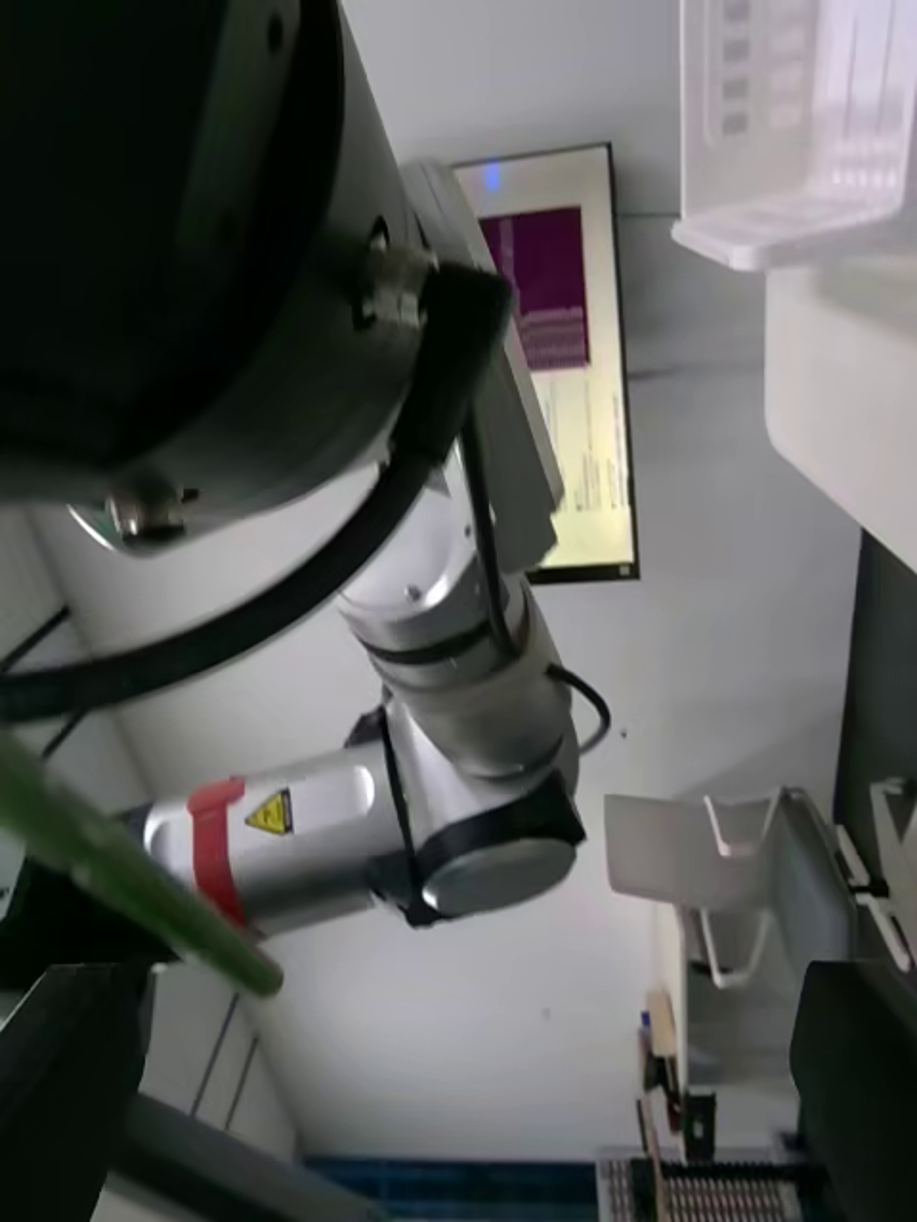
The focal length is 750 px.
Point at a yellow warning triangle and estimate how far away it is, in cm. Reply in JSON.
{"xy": [266, 812], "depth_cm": 40.4}
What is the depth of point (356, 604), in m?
0.26
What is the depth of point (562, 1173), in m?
4.24
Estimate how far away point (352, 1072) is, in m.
4.12
